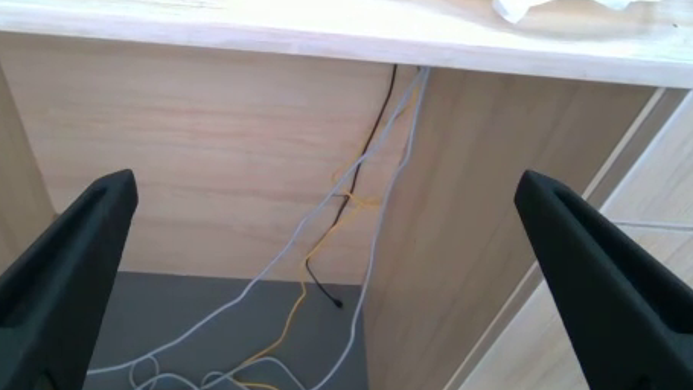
[request] At what distance from the camera does the surface at (387, 349) appear?
[reply] about 103.7 cm
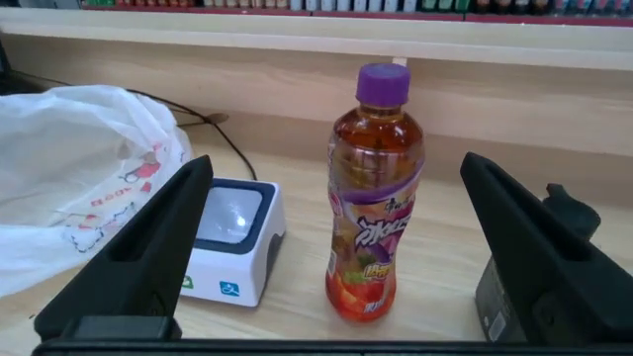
[request] At what distance from the camera does the surface at (294, 280) appear?
[reply] about 33.8 cm
